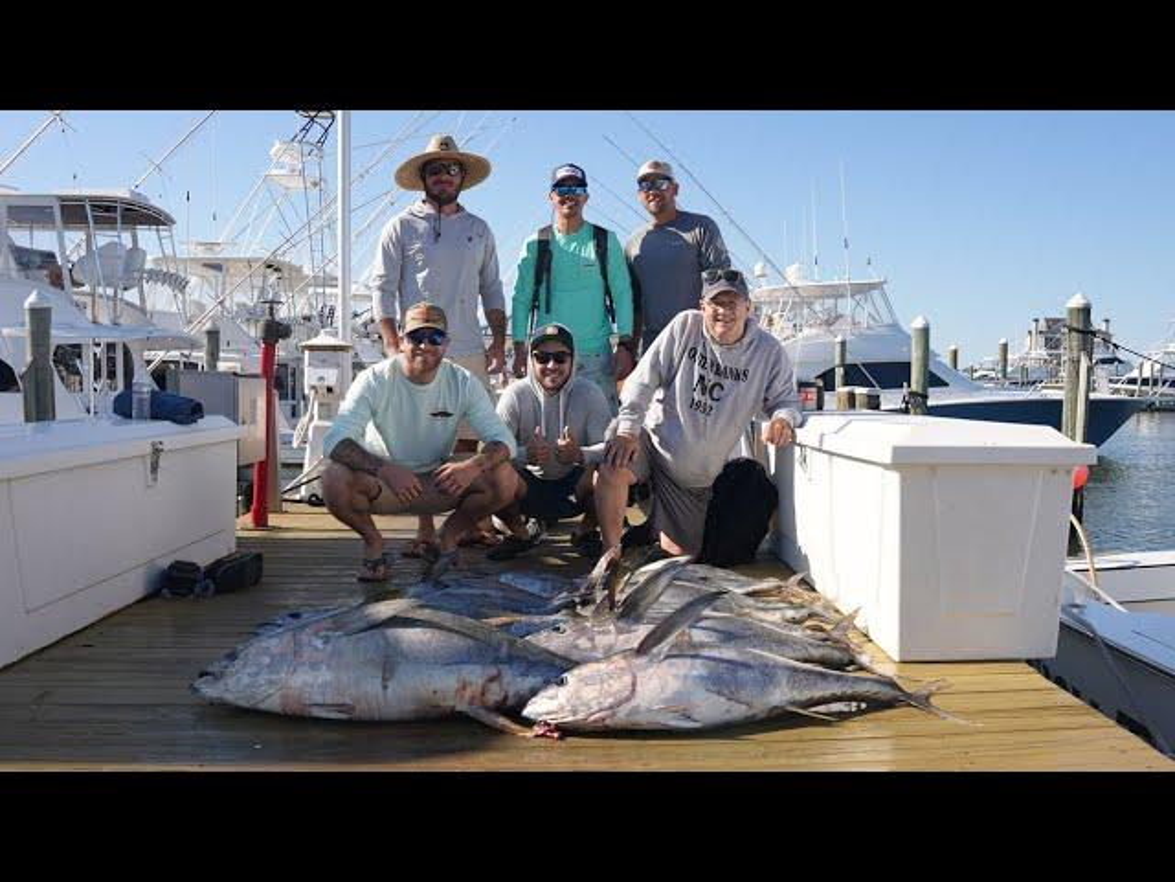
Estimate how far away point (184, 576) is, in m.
4.594
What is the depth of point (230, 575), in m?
4.734
